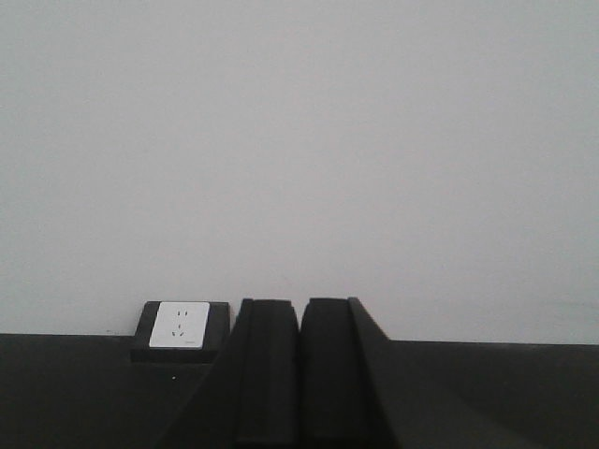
How broad is the wall socket at column 180, row 325 (millimeters)? Tell me briefly.
Answer:
Roughly 82 millimetres.
